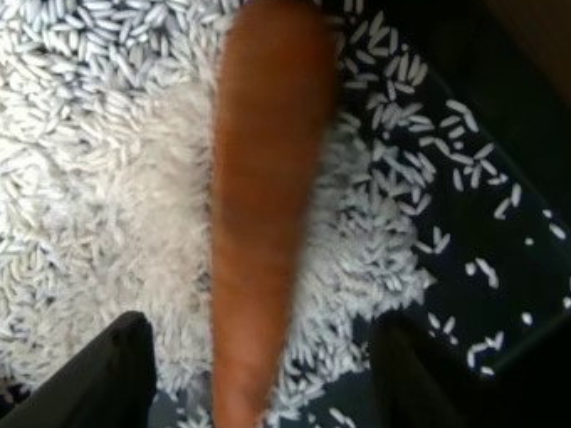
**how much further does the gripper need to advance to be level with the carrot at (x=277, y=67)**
4.7 cm

